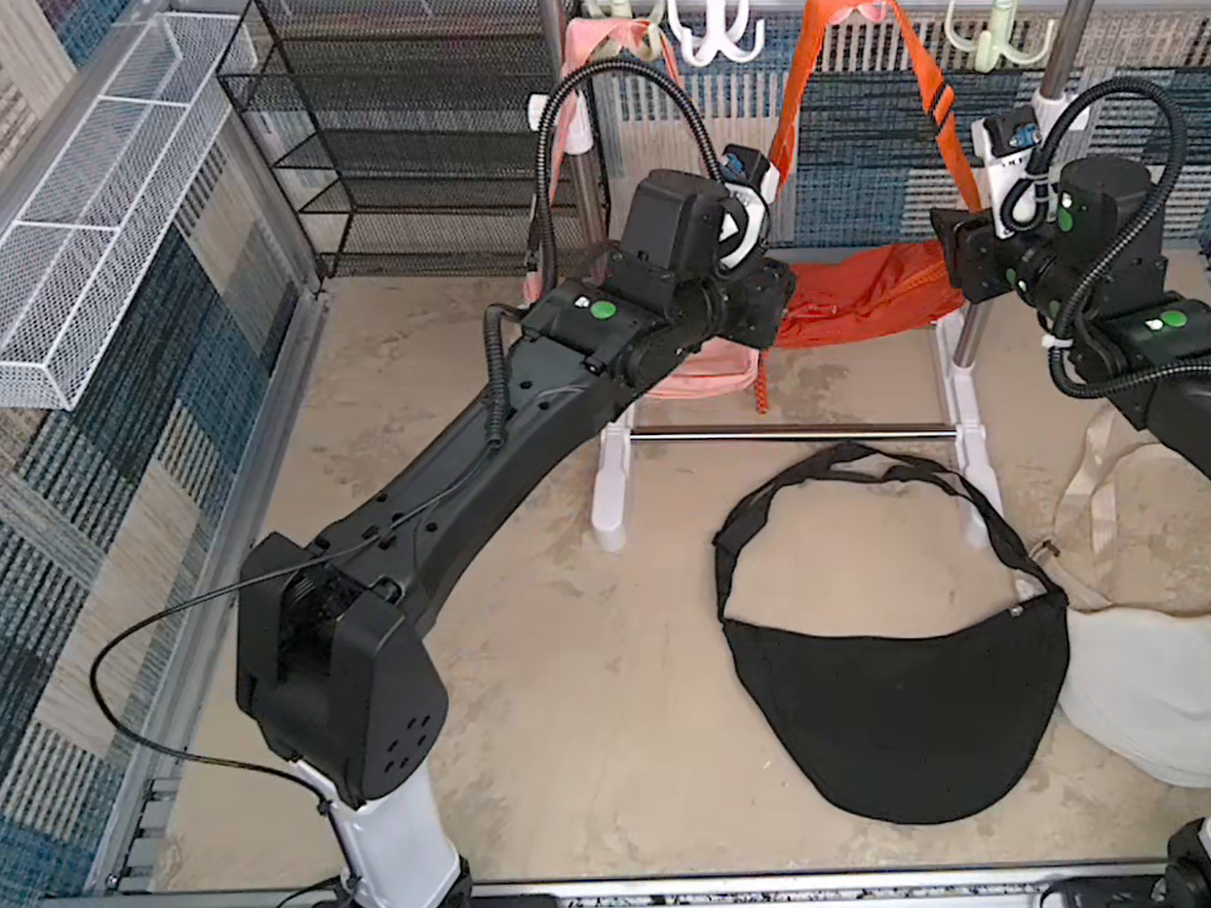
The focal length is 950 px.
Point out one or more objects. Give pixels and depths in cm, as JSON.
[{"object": "white metal garment rack", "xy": [615, 438], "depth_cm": 100.9}, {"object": "black crossbody bag", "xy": [914, 726], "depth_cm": 82.9}, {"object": "cream white crossbody bag", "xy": [1197, 652], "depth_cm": 86.2}, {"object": "orange crossbody bag", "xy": [828, 294], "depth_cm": 99.5}, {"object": "white plastic hook", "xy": [700, 50], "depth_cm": 72.9}, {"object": "black mesh shelf rack", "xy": [424, 109], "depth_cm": 109.3}]
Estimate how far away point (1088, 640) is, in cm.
87.7
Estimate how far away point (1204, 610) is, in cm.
91.4
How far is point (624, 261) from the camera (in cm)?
62.5
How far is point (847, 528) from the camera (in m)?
0.984
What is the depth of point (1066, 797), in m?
0.819
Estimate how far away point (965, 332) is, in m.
1.005
